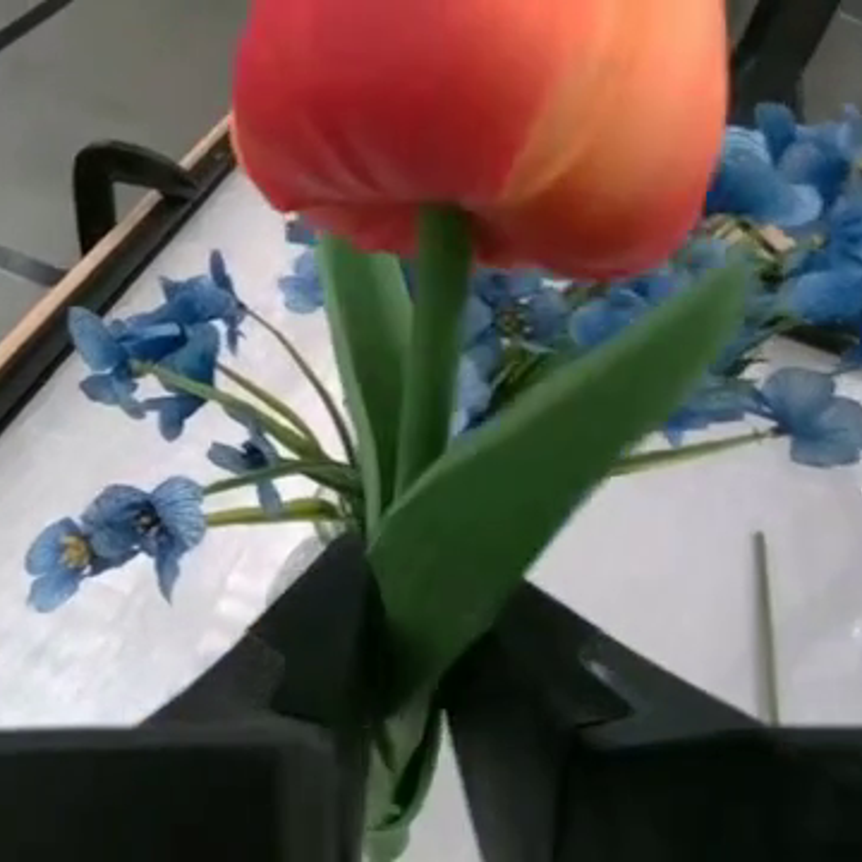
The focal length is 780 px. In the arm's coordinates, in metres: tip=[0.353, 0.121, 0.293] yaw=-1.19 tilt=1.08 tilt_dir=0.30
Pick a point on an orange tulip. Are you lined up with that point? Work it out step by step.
Orange tulip: at (480, 120)
Going straight down, the gripper lands at: (402, 573)
Error right in the picture ≈ -0.006 m (measured in the arm's xy plane; from this camera angle, the point appears right of the landing spot)
Error up in the picture ≈ 0.008 m
Picture right, in the arm's axes = (cos(yaw), sin(yaw)) = (cos(-1.19), sin(-1.19)) = (0.372, -0.928)
Picture up, in the arm's axes = (-sin(yaw), cos(yaw)) = (0.928, 0.372)
Move = error right × picture right + error up × picture up = -0.006 × (0.372, -0.928) + 0.008 × (0.928, 0.372) = (0.005, 0.009) m
Goal = tip + move = (0.353, 0.121) + (0.005, 0.009) = (0.358, 0.130) m
Distance to move = √(0.005² + 0.009²) = 0.010 m
Lined up (within 0.02 m)? 0.010 < 0.02, so yes
